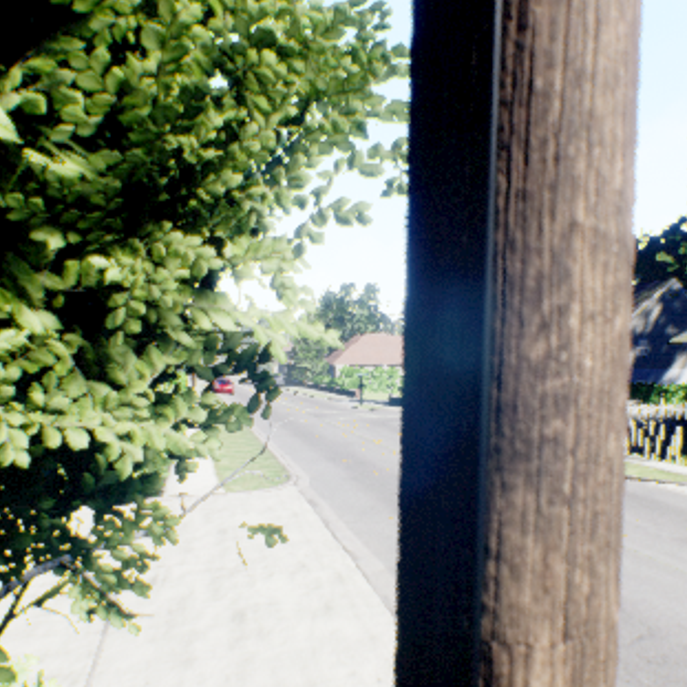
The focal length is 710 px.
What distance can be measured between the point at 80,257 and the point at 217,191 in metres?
0.44

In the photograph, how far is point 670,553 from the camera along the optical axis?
11083 millimetres

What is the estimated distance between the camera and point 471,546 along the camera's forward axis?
0.57 metres

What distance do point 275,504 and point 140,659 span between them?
7.73 meters

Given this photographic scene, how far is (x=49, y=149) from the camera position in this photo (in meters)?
2.17

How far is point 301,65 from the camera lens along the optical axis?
228cm

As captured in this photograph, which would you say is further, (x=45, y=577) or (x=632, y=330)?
(x=632, y=330)

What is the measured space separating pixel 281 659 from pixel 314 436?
23018 mm

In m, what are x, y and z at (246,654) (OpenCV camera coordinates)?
(-0.95, 3.08, 6.77)

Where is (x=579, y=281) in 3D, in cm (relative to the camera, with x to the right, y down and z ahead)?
(20, -5, 58)

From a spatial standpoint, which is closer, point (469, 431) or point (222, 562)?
point (469, 431)

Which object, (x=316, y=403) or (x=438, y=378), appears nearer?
(x=438, y=378)

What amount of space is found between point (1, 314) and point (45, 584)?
8.73m

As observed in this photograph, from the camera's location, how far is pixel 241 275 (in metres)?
2.66

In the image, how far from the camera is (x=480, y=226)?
579 millimetres

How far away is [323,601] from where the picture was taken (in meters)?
8.39

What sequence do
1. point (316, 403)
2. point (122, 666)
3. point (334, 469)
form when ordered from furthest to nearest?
point (316, 403) → point (334, 469) → point (122, 666)

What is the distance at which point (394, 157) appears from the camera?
193 centimetres

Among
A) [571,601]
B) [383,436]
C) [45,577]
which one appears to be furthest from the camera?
[383,436]

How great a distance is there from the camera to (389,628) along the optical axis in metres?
7.60

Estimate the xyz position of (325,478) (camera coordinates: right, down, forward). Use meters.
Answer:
(-0.43, 3.59, 18.34)

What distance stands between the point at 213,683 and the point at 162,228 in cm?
532

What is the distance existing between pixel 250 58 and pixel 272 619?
700 cm
